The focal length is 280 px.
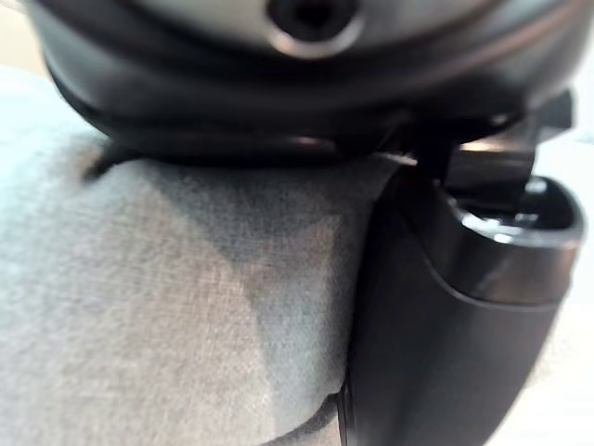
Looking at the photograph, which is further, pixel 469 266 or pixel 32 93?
pixel 32 93

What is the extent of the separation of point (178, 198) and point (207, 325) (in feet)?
0.10

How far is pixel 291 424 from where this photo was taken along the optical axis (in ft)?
0.25

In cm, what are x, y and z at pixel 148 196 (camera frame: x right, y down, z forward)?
(-3.6, -0.9, 6.2)

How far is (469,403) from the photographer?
0.06 m

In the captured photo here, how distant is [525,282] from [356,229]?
0.114 ft

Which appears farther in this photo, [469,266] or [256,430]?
[256,430]

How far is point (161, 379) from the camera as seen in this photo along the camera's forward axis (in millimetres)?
61

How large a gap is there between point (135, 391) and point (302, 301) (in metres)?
0.04

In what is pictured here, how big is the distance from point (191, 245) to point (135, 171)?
0.02 m

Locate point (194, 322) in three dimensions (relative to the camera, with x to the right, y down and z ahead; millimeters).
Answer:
(-26, 19, 62)

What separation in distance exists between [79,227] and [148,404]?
4.1cm

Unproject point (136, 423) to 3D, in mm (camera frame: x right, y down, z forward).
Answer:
(-38, 41, 60)

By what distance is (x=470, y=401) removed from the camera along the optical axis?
6.1 centimetres

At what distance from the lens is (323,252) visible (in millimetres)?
67

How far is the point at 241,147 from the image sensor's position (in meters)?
0.06

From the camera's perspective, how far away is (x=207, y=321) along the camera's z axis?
0.06 metres

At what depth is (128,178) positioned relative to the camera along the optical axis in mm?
63

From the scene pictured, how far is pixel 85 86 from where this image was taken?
51mm

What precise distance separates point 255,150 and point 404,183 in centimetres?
3.4
